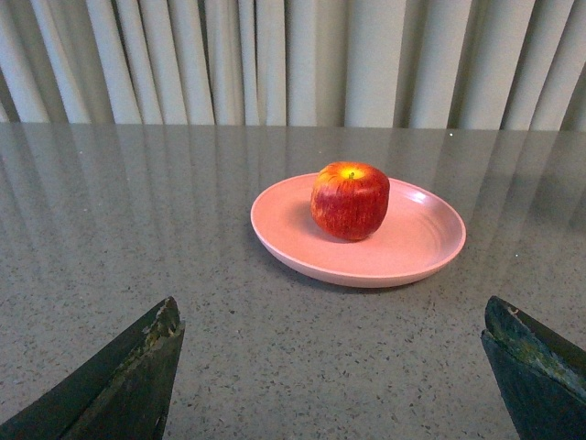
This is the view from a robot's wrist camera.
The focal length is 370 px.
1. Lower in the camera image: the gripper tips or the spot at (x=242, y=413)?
The spot at (x=242, y=413)
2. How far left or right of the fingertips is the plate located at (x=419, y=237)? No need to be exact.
Right 11 cm
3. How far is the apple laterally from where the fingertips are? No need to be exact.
Right 4 cm
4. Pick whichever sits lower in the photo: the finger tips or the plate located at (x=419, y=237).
The finger tips
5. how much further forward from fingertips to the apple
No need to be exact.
~20 cm
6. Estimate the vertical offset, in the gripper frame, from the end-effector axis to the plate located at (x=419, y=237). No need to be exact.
Down 12 cm
